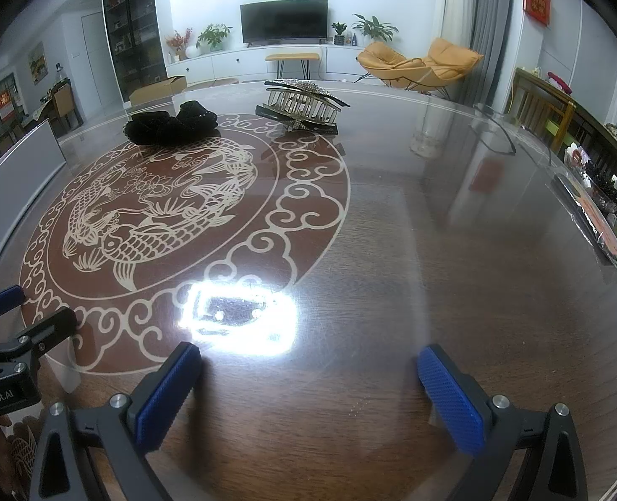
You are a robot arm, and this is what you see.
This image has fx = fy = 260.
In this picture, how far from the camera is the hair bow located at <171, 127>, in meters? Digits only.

0.257

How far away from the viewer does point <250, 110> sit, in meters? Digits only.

0.351

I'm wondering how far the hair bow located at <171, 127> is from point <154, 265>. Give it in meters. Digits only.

0.198

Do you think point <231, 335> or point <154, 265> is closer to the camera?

point <231, 335>

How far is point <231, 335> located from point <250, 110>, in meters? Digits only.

0.349

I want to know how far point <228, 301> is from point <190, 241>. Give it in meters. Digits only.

0.062

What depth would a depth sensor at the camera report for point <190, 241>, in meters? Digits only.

0.172

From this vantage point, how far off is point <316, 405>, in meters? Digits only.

0.105

